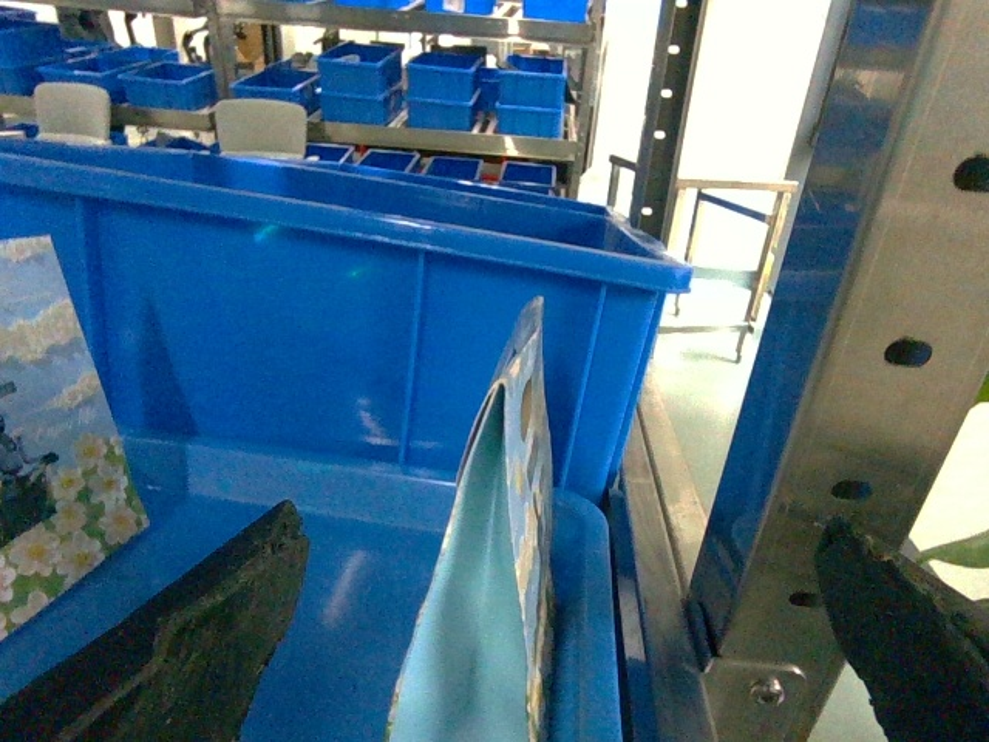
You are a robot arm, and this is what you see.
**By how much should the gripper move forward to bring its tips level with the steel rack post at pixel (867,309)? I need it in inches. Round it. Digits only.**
3

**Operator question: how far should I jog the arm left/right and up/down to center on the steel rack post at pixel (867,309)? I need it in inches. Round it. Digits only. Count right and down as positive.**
4, 0

